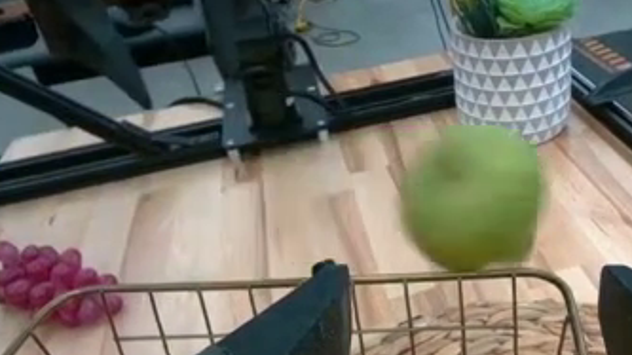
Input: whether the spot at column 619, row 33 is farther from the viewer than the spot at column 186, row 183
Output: Yes
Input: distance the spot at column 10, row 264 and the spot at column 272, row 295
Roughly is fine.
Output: From the spot at column 10, row 264 to the spot at column 272, row 295 it is 220 mm.
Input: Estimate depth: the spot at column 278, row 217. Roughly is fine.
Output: Relative to the camera, the spot at column 278, row 217 sits at a depth of 626 mm.
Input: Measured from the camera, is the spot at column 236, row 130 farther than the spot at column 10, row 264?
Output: Yes
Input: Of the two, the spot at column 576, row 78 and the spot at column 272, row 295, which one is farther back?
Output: Between the spot at column 576, row 78 and the spot at column 272, row 295, the more distant from the lens is the spot at column 576, row 78.
